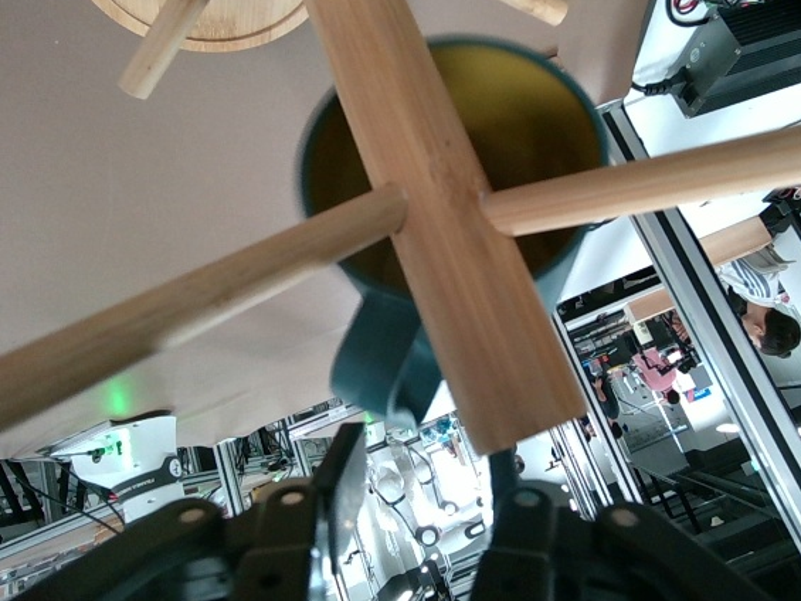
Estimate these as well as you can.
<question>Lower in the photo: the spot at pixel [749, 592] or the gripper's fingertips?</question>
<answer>the spot at pixel [749, 592]</answer>
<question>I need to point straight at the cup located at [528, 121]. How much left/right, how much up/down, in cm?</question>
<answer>right by 3.0 / up by 10.4</answer>
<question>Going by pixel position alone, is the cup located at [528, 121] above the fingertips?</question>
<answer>yes</answer>
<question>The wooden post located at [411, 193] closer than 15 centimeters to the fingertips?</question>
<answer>yes</answer>
